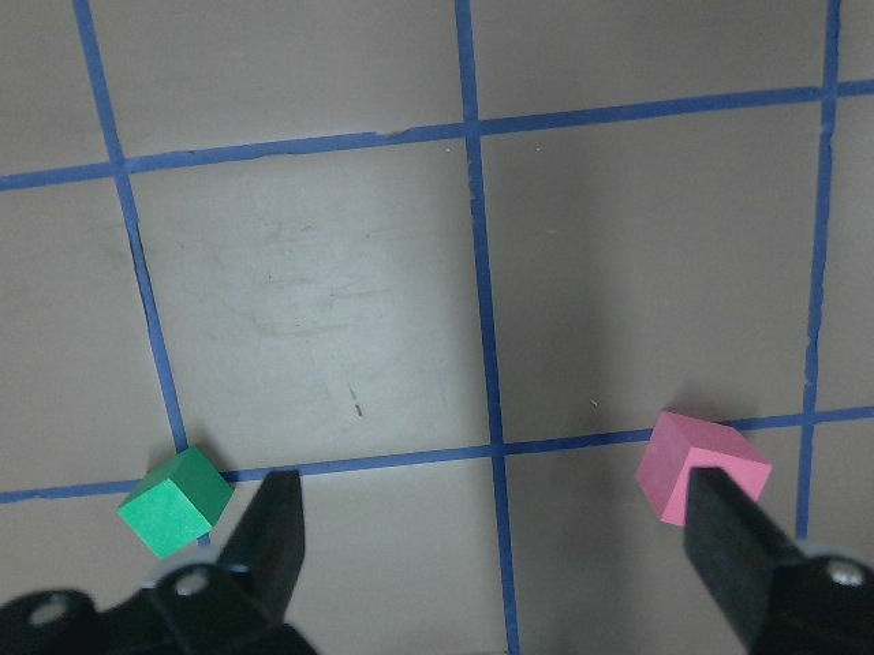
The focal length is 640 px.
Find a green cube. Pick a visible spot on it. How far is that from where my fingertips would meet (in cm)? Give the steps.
Where the fingertips would meet: pixel (493, 480), depth ≈ 15.9 cm
Green cube: pixel (178, 504), depth ≈ 44.0 cm
Ahead = object depth - fingertip depth = 44.0 - 15.9 = 28.1 cm
Right of the fingertips ≈ -19.8 cm
Down from the fingertips ≈ 8.5 cm
Straight-line distance = √(ahead² + right² + down²) = √(28.1² + (-19.8)² + 8.5²) = 35.4 cm
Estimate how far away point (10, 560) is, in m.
0.510
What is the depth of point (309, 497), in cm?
49.9
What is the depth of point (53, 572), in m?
0.513
